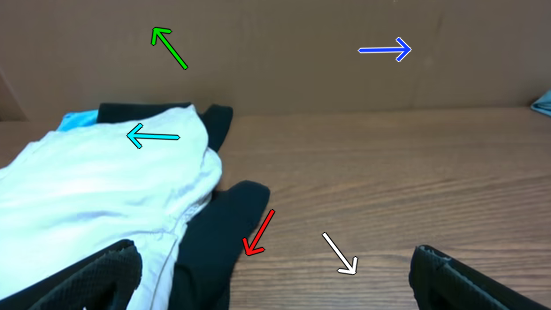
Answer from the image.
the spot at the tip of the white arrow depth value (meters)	0.279
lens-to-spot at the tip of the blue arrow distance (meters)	0.554
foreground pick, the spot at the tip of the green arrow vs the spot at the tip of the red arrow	spot at the tip of the red arrow
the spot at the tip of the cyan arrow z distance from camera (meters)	0.439
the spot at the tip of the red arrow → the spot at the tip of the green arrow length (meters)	0.423
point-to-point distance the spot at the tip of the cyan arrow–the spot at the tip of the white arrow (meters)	0.369
